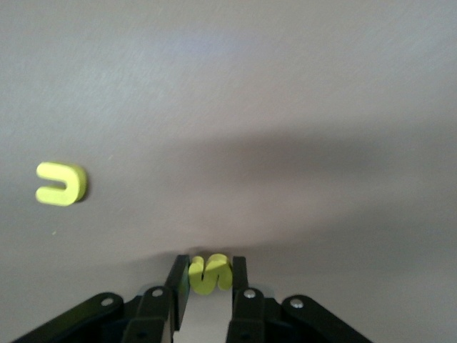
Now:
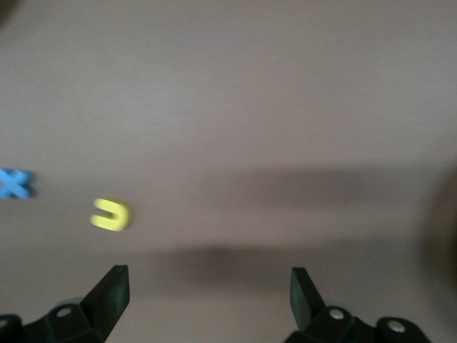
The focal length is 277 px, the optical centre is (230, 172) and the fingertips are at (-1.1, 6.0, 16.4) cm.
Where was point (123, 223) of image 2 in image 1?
[76, 193]
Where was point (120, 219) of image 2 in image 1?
[72, 189]
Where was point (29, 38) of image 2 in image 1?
out of view
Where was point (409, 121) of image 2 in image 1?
out of view
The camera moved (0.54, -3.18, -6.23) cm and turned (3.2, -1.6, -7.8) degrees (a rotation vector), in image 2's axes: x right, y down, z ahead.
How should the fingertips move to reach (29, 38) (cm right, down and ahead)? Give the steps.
Match in image 1: out of view, so can't triangulate
Estimated depth ≈ 21.3 cm
Right of the camera ≈ -15.6 cm
Down from the camera ≈ -10.4 cm
Offset = (right, down, depth) - fingertips = (-15.6, -10.4, 21.3) - (-1.1, 6.0, 16.4) = (-14.5, -16.4, 4.9) cm
Is that point where the fingertips would close? no
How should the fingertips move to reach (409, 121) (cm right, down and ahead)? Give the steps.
Match in image 1: out of view, so can't triangulate
Estimated depth ≈ 20.2 cm
Right of the camera = (x - centre x) * depth / focal length = (409 - 230) * 20.2 / 277 = 13.1 cm
Down from the camera = (y - centre y) * depth / focal length = (121 - 172) * 20.2 / 277 = -3.7 cm
Offset = (right, down, depth) - fingertips = (13.1, -3.7, 20.2) - (-1.1, 6.0, 16.4) = (14.2, -9.7, 3.8) cm
Is that point where the fingertips would close? no
